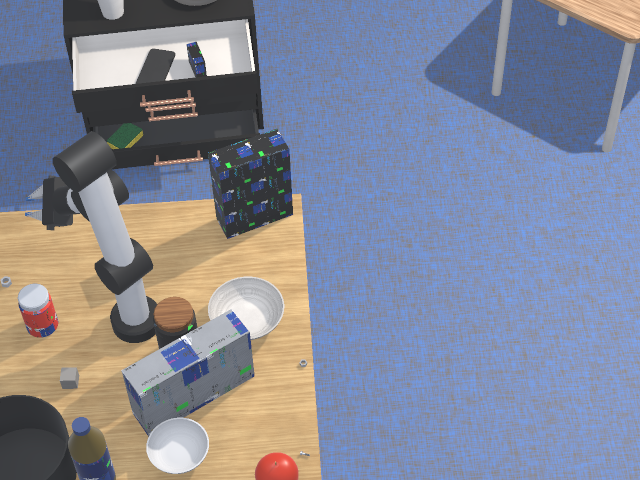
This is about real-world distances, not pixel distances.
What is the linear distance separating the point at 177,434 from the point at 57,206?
49.9cm

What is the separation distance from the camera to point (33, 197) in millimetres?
2638

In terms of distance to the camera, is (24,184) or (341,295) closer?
(341,295)

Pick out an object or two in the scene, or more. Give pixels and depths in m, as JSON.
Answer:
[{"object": "cube", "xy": [69, 378], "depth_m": 2.490}, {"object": "box", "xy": [251, 183], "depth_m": 2.622}]

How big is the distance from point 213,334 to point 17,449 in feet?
1.39

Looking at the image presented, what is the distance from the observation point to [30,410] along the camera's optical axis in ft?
7.89

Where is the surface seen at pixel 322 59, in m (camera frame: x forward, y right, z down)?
(4.080, 0.008, -0.558)

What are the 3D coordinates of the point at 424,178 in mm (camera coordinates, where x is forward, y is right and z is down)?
(3778, 299, -176)

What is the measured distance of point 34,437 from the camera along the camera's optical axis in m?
2.44

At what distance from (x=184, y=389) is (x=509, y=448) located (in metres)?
1.13

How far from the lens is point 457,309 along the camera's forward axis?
349.8 centimetres

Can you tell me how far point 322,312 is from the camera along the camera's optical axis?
11.485 feet

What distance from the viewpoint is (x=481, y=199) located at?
12.225 ft

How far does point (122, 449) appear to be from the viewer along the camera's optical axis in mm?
2428

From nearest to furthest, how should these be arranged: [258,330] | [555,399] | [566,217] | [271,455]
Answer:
[271,455], [258,330], [555,399], [566,217]

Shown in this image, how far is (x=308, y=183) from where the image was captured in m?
3.77

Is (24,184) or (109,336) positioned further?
(24,184)

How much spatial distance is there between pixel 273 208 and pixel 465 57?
1.55 meters
